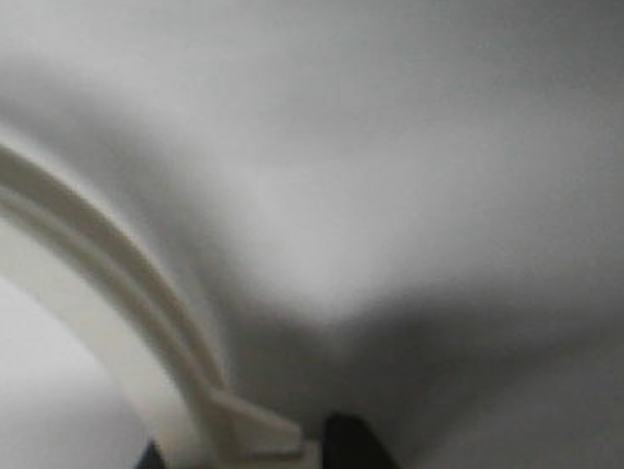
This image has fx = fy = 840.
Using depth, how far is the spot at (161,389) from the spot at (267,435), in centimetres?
1.7 centimetres.
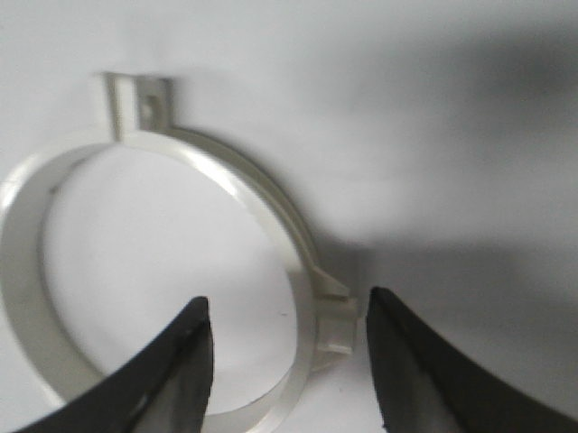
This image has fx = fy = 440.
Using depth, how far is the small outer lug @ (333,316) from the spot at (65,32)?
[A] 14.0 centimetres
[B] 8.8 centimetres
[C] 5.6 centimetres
A
